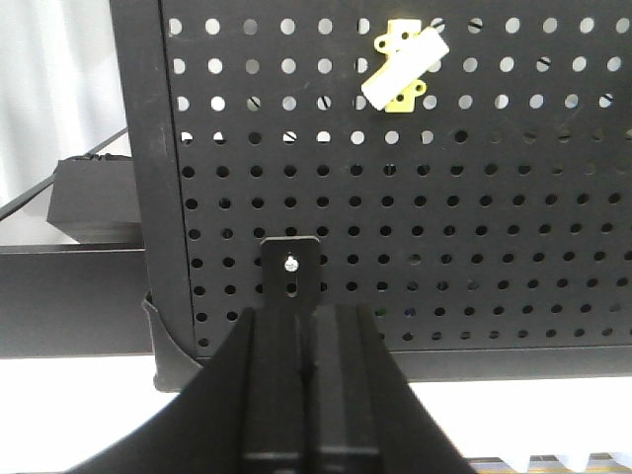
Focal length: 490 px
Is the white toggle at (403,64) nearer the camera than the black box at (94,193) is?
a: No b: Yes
b
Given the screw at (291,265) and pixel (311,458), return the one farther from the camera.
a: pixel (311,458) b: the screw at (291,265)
b
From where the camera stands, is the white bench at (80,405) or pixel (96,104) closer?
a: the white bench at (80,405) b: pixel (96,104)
a
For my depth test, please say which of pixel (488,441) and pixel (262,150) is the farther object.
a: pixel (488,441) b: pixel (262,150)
a
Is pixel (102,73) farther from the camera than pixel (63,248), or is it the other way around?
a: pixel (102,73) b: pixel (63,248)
a
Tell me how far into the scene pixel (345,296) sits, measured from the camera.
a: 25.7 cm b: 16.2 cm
a
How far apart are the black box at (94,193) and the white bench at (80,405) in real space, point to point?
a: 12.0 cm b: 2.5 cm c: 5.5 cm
a
